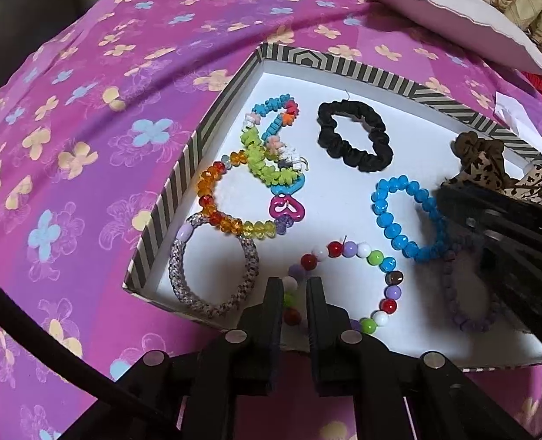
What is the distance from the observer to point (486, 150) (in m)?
0.18

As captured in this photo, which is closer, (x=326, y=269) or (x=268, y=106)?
(x=326, y=269)

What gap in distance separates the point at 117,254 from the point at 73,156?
0.11 metres

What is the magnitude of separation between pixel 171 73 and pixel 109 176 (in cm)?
11.8

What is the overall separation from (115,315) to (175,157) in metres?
0.12

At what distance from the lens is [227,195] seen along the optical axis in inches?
6.87

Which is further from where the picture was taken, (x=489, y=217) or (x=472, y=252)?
(x=472, y=252)

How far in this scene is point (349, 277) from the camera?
155mm

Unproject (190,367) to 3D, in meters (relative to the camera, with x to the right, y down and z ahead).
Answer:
(-0.026, 0.046, 0.072)

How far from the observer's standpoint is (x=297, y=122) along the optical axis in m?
0.21

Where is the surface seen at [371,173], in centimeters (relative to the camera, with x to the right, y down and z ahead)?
(7.6, -3.6, 19.0)

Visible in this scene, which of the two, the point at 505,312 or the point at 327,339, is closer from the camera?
the point at 327,339

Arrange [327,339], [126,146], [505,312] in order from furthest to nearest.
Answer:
[126,146]
[505,312]
[327,339]

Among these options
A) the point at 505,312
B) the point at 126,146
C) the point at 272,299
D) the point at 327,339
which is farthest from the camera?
the point at 126,146

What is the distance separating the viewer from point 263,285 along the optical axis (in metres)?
0.15

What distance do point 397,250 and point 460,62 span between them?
1.352 ft

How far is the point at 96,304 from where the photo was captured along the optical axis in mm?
141

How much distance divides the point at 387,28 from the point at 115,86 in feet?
1.34

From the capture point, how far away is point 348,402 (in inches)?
4.88

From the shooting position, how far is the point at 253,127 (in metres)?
0.19

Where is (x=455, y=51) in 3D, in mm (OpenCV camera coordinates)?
(336, -319, 336)

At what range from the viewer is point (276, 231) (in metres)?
0.16

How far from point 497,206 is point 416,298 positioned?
0.265 ft
